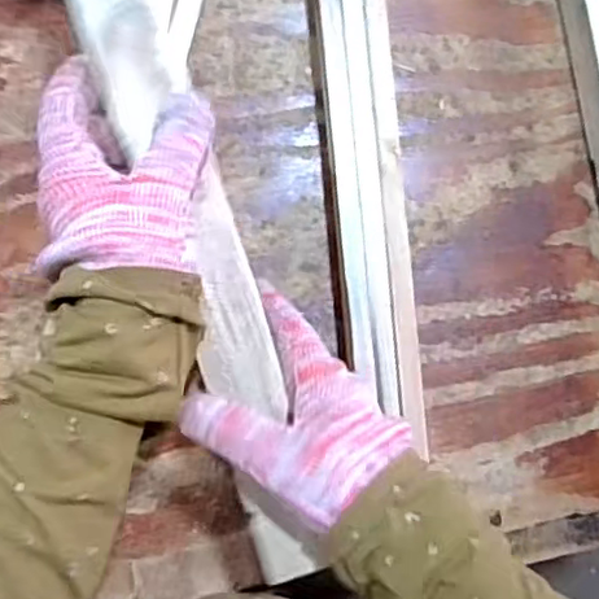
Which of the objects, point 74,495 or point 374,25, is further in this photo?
point 374,25

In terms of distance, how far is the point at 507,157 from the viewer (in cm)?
57.3

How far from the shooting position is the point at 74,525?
350mm

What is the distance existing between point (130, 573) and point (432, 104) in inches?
15.55

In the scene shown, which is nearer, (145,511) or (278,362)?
(278,362)

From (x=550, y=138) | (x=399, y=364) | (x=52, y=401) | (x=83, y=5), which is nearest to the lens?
(x=52, y=401)

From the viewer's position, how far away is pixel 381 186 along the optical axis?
526mm

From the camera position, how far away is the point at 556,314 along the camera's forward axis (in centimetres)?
57.0

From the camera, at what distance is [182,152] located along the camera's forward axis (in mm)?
373

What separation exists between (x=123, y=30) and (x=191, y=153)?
2.90 inches

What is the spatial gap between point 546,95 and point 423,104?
96 mm

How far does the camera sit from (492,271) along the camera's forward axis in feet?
1.87

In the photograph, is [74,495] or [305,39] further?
[305,39]

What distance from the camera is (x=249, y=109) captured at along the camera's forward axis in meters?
0.56

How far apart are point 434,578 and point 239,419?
11.6 centimetres

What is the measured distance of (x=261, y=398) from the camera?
1.308 feet

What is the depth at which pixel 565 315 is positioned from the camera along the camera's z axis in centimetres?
57.0

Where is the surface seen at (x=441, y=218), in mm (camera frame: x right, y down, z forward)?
(105, -60, 567)

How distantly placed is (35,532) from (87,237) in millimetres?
127

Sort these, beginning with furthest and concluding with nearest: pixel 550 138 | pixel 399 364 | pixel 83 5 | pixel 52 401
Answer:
pixel 550 138
pixel 399 364
pixel 83 5
pixel 52 401

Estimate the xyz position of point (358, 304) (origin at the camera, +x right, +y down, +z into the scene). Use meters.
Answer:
(0.040, 0.003, 0.519)

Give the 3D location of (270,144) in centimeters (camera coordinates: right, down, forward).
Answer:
(-2.0, -11.2, 56.4)

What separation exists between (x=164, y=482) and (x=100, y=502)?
190mm
